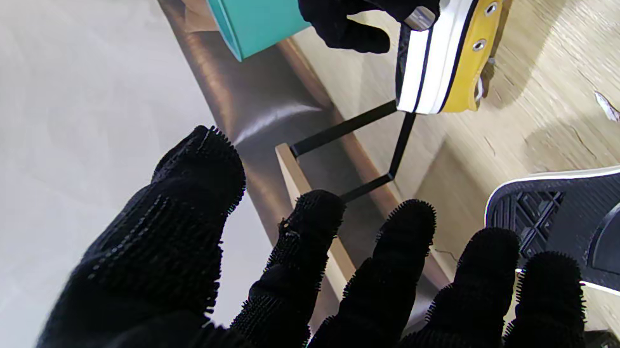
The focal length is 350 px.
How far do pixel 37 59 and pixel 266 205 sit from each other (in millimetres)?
446

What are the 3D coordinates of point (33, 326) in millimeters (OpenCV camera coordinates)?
(-357, 197, 460)

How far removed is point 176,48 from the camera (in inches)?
24.29

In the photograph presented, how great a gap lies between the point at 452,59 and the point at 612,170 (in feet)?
0.347

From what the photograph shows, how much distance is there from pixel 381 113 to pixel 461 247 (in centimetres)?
19.4

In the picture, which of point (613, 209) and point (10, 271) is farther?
point (10, 271)

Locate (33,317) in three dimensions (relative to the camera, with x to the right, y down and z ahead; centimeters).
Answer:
(-36.0, 18.7, 46.4)

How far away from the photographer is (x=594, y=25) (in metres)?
0.174

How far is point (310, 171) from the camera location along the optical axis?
57.1cm

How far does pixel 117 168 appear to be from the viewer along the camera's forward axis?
54.1 centimetres

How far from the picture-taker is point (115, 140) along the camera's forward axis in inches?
21.79

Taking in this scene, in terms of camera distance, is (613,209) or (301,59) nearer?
(613,209)

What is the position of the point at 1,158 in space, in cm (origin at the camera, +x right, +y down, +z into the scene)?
(-44.9, -2.2, 51.5)

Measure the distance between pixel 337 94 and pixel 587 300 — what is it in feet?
1.463

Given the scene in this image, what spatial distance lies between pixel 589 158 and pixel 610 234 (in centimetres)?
8.0

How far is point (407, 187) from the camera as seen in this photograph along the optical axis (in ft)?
1.605

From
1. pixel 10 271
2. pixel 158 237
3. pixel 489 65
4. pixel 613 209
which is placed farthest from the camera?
pixel 10 271

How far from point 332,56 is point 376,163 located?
18.2cm

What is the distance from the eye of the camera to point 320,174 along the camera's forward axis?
22.38 inches

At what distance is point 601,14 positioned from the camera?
0.553ft

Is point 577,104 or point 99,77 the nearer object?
point 577,104

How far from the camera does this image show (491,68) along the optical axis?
253mm

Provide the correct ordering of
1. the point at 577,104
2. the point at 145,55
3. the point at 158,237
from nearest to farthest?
the point at 158,237 < the point at 577,104 < the point at 145,55
